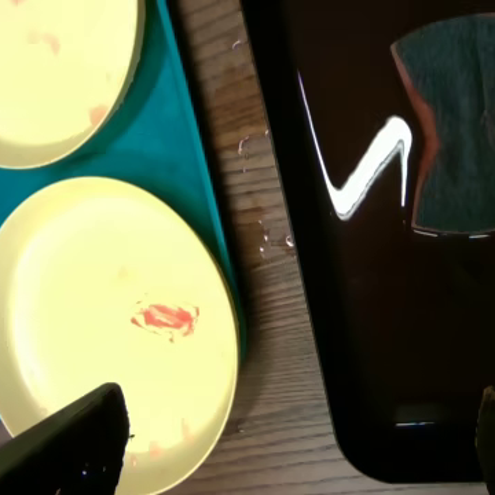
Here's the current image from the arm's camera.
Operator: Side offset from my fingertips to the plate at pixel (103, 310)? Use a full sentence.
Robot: Lining my fingers up with the plate at pixel (103, 310) takes a sideways move of 4.8 inches to the left.
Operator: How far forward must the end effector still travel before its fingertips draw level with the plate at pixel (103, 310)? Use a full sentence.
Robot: The fingertips would draw level with the plate at pixel (103, 310) after a forward move of 6.4 inches.
